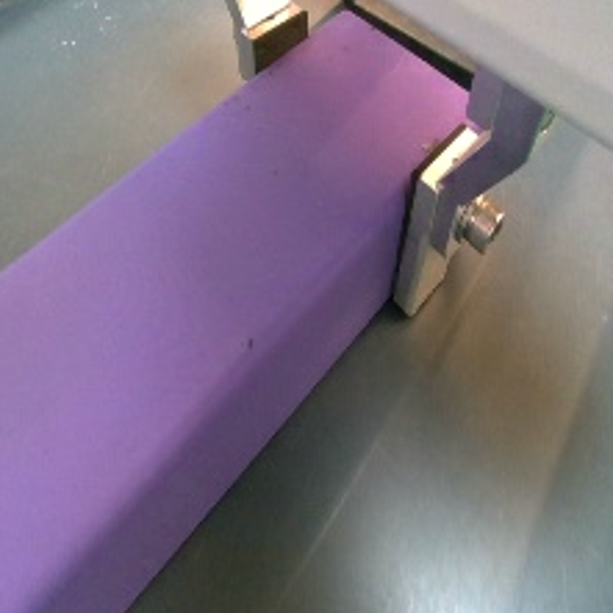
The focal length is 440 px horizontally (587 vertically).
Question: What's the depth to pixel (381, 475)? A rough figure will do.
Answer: The depth of pixel (381, 475) is 12 centimetres.

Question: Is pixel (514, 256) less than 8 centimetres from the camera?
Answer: No

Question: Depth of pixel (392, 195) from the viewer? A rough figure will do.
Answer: Seen from the camera, pixel (392, 195) lies at a depth of 12 centimetres.

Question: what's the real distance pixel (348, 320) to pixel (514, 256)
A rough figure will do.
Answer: distance from pixel (348, 320) to pixel (514, 256) is roughly 6 centimetres

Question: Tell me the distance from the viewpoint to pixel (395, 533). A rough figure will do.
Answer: Pixel (395, 533) appears at a camera distance of 11 centimetres.

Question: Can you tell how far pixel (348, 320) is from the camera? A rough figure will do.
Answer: The z-distance from the camera to pixel (348, 320) is 13 centimetres.

